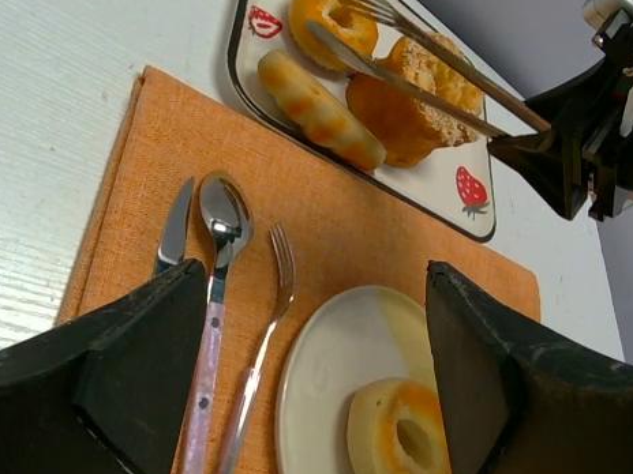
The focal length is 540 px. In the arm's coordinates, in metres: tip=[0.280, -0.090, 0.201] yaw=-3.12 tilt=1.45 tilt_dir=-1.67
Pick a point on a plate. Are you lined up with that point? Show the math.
Plate: pixel (366, 337)
Where the gripper would land if lowered straight down: (67, 375)
Error right in the image ≈ 0.203 m
Error up in the image ≈ 0.060 m
Image right, in the arm's axes = (cos(yaw), sin(yaw)) = (cos(-3.12), sin(-3.12)) = (-1.000, -0.022)
Image up, in the arm's axes = (-sin(yaw), cos(yaw)) = (0.022, -1.000)
Move = error right * image right + error up * image up = 0.203 * (-1.000, -0.022) + 0.060 * (0.022, -1.000) = (-0.202, -0.064) m
Goal = tip + move = (0.280, -0.090) + (-0.202, -0.064) = (0.078, -0.154) m
Distance to move = sqrt((-0.202)^2 + (-0.064)^2) = 0.212 m
Lined up (within 0.02 m)? 0.212 >= 0.02, so no
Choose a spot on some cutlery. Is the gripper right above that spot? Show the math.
Cutlery: pixel (236, 428)
Where the gripper would land if lowered straight down: (67, 375)
Error right in the image ≈ 0.097 m
Error up in the image ≈ -0.015 m
Image right, in the arm's axes = (cos(yaw), sin(yaw)) = (cos(-3.12), sin(-3.12)) = (-1.000, -0.022)
Image up, in the arm's axes = (-sin(yaw), cos(yaw)) = (0.022, -1.000)
Move = error right * image right + error up * image up = 0.097 * (-1.000, -0.022) + (-0.015) * (0.022, -1.000) = (-0.097, 0.013) m
Goal = tip + move = (0.280, -0.090) + (-0.097, 0.013) = (0.183, -0.077) m
Distance to move = sqrt((-0.097)^2 + 0.013^2) = 0.098 m
Lined up (within 0.02 m)? 0.098 >= 0.02, so no
